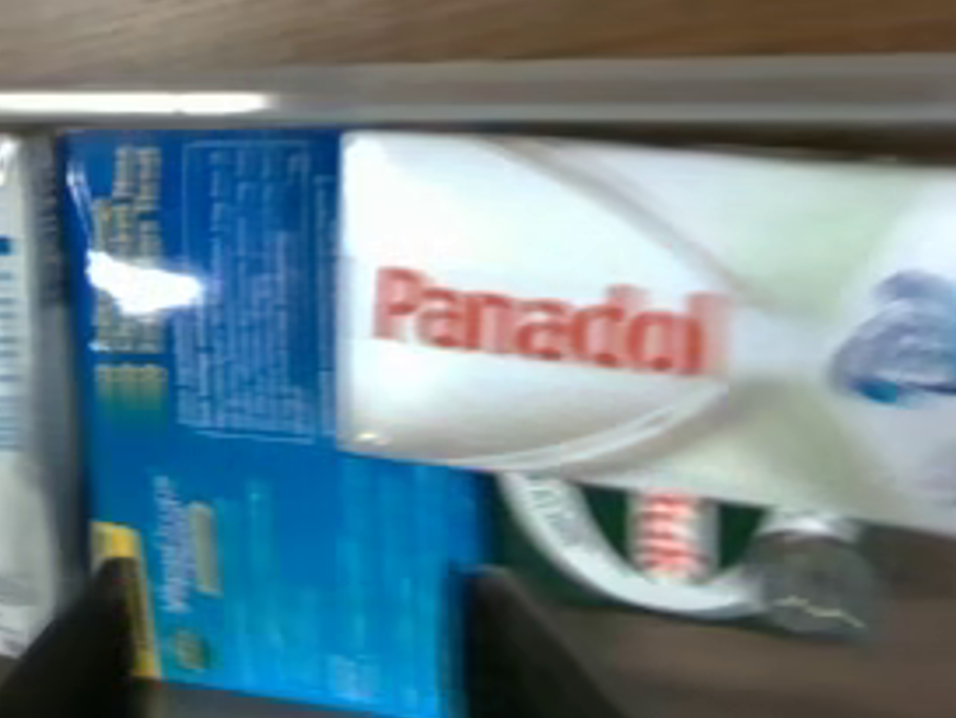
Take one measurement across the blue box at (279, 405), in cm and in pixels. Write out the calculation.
Physical size: about 10.8 cm
Edge pixels: (256, 130), (304, 702)
Size in the image = sqrt((304 - 256)^2 + (702 - 130)^2) = 574 px
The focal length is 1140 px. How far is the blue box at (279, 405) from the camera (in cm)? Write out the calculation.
Depth = focal length * physical size / size in the image = 1140 * 10.8 / 574 = 21.4 cm
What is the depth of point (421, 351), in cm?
16.9
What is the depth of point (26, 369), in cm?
21.6
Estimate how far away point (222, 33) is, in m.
0.240
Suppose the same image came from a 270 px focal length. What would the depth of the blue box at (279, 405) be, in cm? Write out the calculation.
Depth = focal length * physical size / size in the image = 270 * 10.8 / 574 = 5.1 cm
